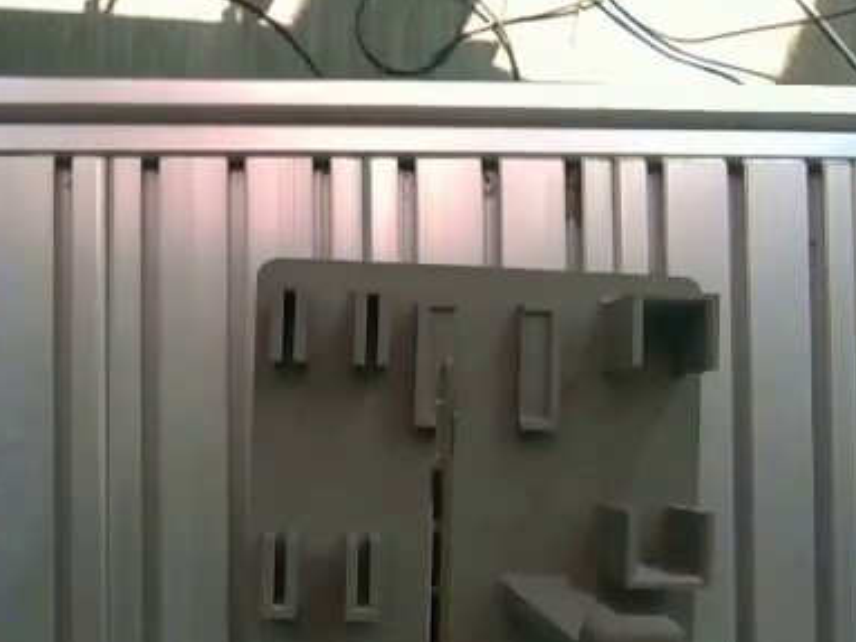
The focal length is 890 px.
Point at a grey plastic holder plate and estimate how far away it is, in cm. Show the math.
Location: (584, 367)
Opposite edges: (251, 500), (709, 520)
Apparent size = sqrt((709 - 251)**2 + (520 - 500)**2) = 458 px
Actual size ~ 20.0 cm
Distance = focal length * actual size / apparent size = 890 * 20.0 / 458 = 38.9 cm
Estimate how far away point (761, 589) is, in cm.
41.8
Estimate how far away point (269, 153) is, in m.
0.42
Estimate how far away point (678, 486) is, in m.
0.41
